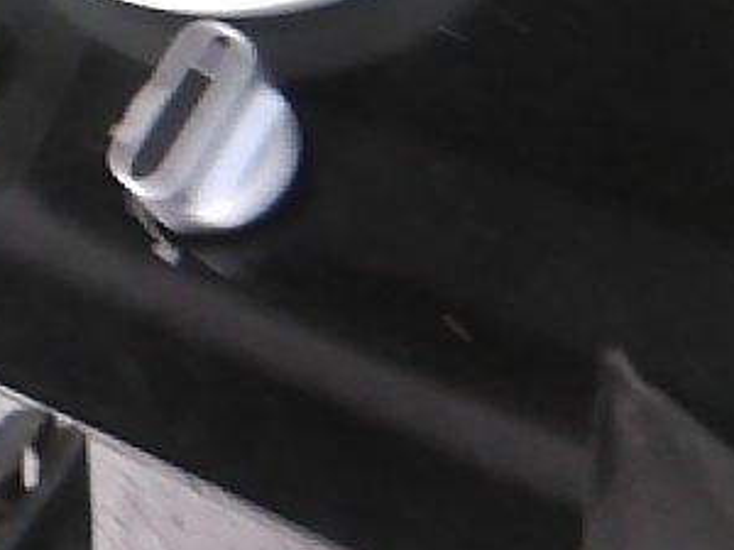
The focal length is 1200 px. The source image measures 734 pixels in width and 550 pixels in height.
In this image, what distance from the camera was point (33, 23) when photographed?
0.327 meters

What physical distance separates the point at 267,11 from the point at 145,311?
0.081 meters

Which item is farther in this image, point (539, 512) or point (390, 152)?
point (390, 152)

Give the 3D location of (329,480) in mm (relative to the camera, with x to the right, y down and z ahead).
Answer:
(-9, 47, 282)

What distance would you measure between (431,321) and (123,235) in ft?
0.270

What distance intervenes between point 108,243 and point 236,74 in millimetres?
63

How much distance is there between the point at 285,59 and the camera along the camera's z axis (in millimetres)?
310

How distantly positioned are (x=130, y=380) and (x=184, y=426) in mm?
18

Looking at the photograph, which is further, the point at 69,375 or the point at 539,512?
the point at 69,375

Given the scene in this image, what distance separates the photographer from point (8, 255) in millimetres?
310

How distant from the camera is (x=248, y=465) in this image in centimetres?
28.7

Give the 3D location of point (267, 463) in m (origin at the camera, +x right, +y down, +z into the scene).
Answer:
(-0.023, 0.044, 0.286)

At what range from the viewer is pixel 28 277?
308 millimetres

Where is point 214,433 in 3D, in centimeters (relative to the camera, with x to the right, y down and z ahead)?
(-3.6, 3.8, 29.0)

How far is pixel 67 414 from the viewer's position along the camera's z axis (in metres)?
0.298

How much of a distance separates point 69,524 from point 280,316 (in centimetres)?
18.4

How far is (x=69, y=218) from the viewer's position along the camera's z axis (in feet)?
1.016

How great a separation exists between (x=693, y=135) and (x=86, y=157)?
0.502 feet

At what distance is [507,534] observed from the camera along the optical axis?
0.895 feet

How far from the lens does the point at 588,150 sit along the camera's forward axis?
29.1 cm
